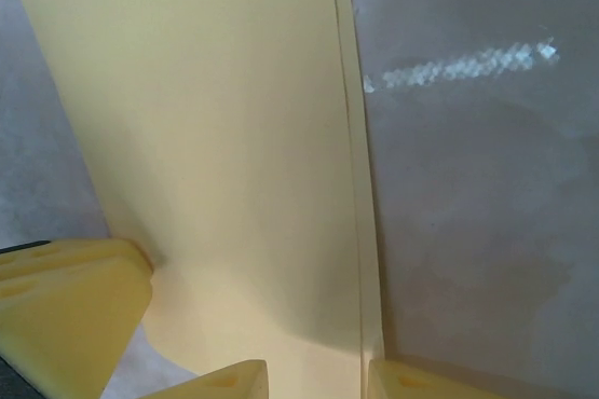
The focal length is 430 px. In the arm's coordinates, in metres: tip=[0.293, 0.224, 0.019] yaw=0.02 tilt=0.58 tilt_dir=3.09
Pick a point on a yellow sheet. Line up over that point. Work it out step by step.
Yellow sheet: pixel (204, 74)
Going straight down, the gripper lands at: (341, 354)
Error right in the image ~ -0.034 m
Error up in the image ~ 0.062 m
Image right, in the arm's axes = (cos(yaw), sin(yaw)) = (cos(0.02), sin(0.02)) = (1.000, 0.020)
Image up, in the arm's axes = (-sin(yaw), cos(yaw)) = (-0.020, 1.000)
Move = error right * image right + error up * image up = -0.034 * (1.000, 0.020) + 0.062 * (-0.020, 1.000) = (-0.035, 0.061) m
Target = tip + move = (0.293, 0.224) + (-0.035, 0.061) = (0.258, 0.285) m
Distance to move = sqrt((-0.035)**2 + 0.061**2) = 0.070 m
Lined up to begin with (within 0.02 m)? 0.070 >= 0.02, so no
